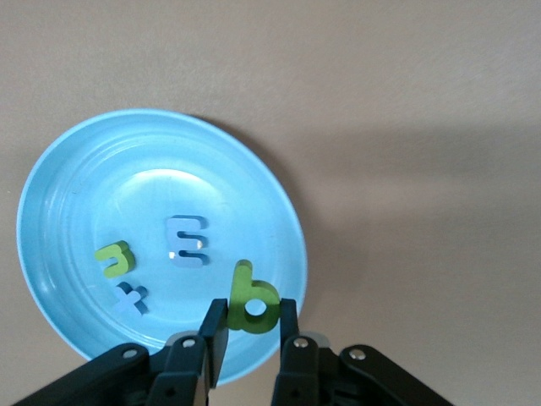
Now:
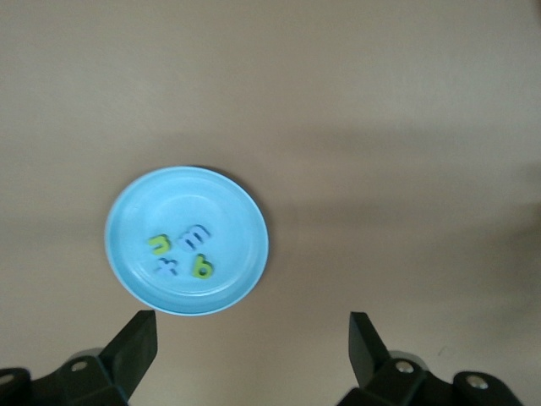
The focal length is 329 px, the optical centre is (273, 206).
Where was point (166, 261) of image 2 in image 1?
[129, 289]
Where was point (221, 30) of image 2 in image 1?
out of view
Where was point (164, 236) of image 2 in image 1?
[123, 245]
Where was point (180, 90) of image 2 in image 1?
out of view
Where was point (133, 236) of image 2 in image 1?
[74, 242]
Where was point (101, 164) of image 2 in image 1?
[19, 116]
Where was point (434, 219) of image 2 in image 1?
out of view
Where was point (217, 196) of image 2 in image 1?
[212, 173]
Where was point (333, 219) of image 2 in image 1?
[440, 222]
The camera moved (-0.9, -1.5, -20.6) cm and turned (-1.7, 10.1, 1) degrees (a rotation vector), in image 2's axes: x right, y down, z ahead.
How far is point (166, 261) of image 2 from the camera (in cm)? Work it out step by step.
Same point in image 1: (129, 289)
Lens distortion: small
Corrected for the turn = (129, 289) rotated by (1.7, -10.1, -1) degrees = (56, 290)
Disparity in x = 56 - 166 = -110 px
Pixels from centre = 56 - 273 = -217 px
Depth = (focal length * move right - pixels from centre * move ahead) / disparity = (329 * (-0.9) - (-217) * (-20.6)) / (-110) = (-296.1 - 4470.2) / (-110) = -4766.3 / (-110) = 43.3 cm
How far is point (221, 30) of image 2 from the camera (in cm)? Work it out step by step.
Same point in image 1: out of view, so can't triangulate
Estimated depth ~ 37.3 cm
